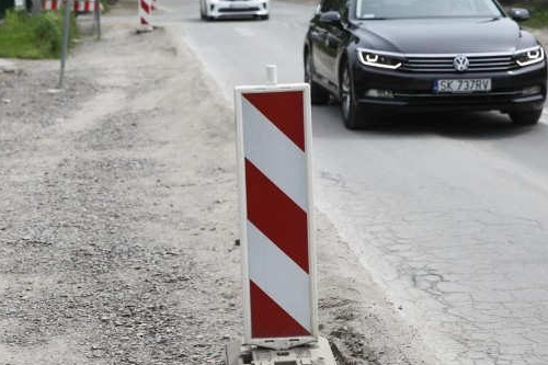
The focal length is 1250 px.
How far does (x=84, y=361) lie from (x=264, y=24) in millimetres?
27999

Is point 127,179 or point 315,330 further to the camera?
point 127,179

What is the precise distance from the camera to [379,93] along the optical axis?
38.6ft

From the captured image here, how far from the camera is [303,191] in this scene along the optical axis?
4.70 meters

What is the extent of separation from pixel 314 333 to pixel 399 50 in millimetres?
7124

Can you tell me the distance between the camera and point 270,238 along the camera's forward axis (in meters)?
4.74

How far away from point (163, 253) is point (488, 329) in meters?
2.24

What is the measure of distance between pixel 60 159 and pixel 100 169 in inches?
30.8

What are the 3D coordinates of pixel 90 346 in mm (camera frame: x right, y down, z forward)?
(-808, 723, 5481)

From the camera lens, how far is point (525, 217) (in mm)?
7941

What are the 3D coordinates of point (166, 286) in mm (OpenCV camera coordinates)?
(-557, 538, 6439)

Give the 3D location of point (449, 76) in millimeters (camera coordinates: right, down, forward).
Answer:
(1624, -982, 11565)

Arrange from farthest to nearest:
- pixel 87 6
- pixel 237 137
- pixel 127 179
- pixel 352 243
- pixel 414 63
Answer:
pixel 87 6, pixel 414 63, pixel 127 179, pixel 352 243, pixel 237 137

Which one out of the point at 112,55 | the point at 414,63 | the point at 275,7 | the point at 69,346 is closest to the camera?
the point at 69,346

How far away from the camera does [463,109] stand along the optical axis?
38.5 feet

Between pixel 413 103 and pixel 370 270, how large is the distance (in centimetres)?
516

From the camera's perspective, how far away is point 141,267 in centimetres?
682

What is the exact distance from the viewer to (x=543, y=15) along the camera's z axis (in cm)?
3302

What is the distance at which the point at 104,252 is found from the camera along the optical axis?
7205 mm

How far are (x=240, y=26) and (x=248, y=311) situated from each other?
27684 mm

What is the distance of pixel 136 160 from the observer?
10607 millimetres

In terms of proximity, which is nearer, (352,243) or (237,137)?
(237,137)
